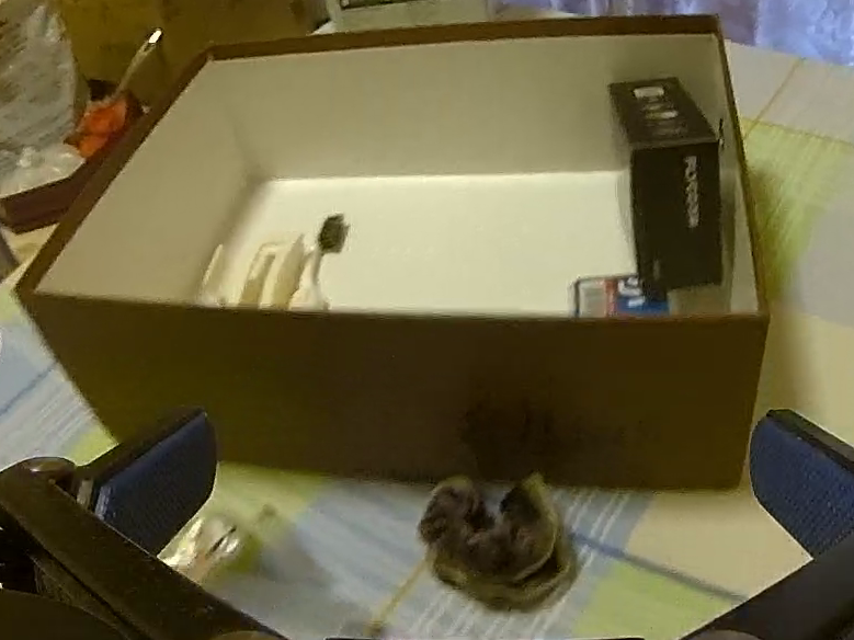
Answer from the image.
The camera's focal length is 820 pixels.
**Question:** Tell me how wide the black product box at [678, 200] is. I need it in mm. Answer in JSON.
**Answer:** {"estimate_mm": 43}

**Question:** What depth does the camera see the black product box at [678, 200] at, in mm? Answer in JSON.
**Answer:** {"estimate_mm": 389}

